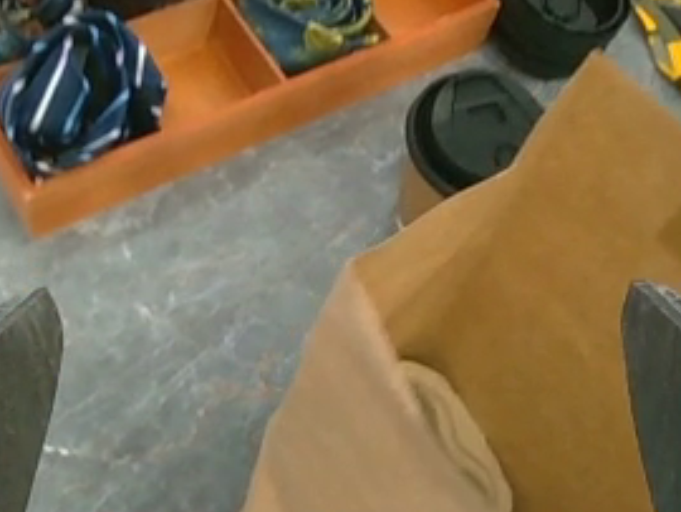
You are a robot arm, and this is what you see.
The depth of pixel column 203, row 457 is 537 millimetres.
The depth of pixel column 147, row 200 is 607 millimetres.
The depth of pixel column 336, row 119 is 662 millimetres.
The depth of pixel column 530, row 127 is 551 millimetres.
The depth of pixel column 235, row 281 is 591 millimetres.
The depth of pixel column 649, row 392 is 137 millimetres.
